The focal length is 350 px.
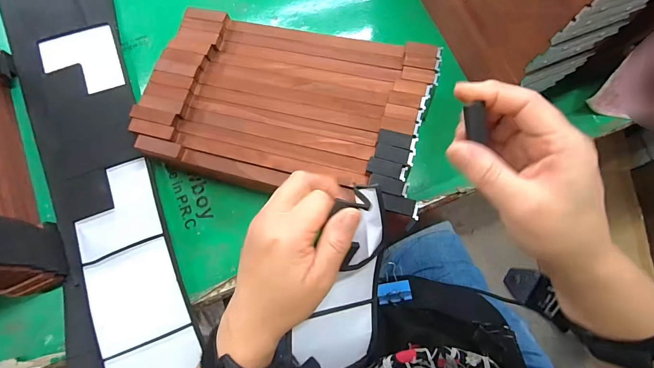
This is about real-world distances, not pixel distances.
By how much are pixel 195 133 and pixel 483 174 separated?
0.289m

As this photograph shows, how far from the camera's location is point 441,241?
524 millimetres

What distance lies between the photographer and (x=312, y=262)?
244mm

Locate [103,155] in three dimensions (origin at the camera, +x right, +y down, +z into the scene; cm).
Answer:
(-25.5, -3.2, 39.4)

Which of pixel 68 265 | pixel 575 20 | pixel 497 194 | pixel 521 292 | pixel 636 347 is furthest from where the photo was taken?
pixel 68 265

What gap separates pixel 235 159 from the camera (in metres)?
0.360

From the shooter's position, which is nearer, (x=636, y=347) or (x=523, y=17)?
(x=636, y=347)

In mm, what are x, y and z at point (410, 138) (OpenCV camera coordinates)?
(81, -44, 335)

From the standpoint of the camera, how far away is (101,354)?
341mm

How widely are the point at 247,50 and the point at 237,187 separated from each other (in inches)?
6.25

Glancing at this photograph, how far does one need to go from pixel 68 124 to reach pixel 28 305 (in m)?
0.203

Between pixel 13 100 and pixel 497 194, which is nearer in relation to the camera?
pixel 497 194

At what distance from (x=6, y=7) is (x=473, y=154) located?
24.32 inches

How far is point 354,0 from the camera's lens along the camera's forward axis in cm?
47.5

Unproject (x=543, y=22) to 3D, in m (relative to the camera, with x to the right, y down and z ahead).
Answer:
(0.188, -0.141, 0.301)

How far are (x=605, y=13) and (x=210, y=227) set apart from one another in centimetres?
41.7

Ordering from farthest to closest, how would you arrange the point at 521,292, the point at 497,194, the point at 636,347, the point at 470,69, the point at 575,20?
the point at 470,69 → the point at 521,292 → the point at 575,20 → the point at 636,347 → the point at 497,194

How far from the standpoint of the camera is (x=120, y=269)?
36.3 centimetres

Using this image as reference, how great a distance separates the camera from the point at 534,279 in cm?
30.1

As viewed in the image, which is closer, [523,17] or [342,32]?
[523,17]

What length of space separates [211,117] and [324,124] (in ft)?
0.410

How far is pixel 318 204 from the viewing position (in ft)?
0.830

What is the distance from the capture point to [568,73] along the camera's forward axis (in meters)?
0.385
